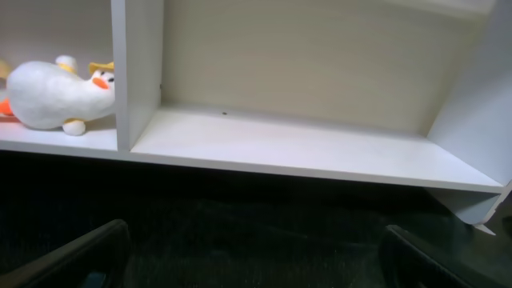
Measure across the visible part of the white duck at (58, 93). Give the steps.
True span ≈ 9.0 cm
Endpoints: (53, 127), (64, 56)
Apparent span = √((64 - 53)² + (127 - 56)²) = 72 px
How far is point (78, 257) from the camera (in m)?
0.07
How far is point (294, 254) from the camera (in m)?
0.33
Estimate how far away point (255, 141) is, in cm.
38.6
